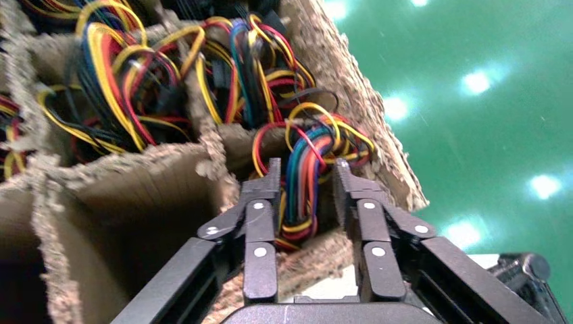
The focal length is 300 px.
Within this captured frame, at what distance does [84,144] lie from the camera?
19.9 centimetres

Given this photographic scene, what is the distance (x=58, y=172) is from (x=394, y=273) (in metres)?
0.171

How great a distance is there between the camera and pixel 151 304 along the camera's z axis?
70mm

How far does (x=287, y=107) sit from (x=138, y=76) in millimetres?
98

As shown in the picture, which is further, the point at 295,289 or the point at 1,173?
the point at 1,173

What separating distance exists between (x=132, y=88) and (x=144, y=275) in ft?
0.594

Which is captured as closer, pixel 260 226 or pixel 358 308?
pixel 358 308

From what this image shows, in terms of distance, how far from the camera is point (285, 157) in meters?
0.219

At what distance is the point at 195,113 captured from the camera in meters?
0.194

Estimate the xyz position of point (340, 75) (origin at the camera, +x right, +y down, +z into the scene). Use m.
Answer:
(0.036, -0.063, 0.204)

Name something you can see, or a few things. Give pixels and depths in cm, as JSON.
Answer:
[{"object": "power supply", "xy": [302, 195], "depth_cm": 17.7}]

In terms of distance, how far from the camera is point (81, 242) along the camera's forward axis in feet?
0.556

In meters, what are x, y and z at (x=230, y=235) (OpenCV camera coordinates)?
(-0.019, 0.023, 0.097)

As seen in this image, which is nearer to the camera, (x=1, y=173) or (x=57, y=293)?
(x=57, y=293)

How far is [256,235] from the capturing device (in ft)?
0.302

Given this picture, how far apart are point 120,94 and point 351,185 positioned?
0.143m

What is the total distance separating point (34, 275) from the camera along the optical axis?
0.233m

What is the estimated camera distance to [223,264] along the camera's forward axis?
96 millimetres
